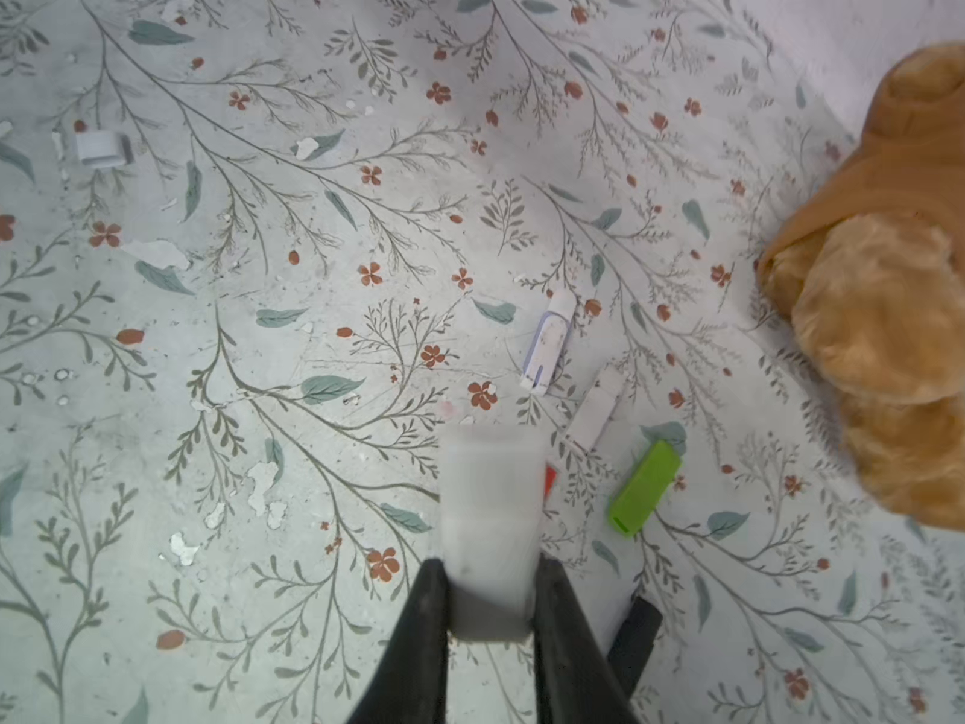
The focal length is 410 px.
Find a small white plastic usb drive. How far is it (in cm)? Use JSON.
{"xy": [546, 348], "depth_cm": 24.2}
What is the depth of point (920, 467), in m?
0.211
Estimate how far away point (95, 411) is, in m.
0.190
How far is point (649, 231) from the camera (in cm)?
29.5
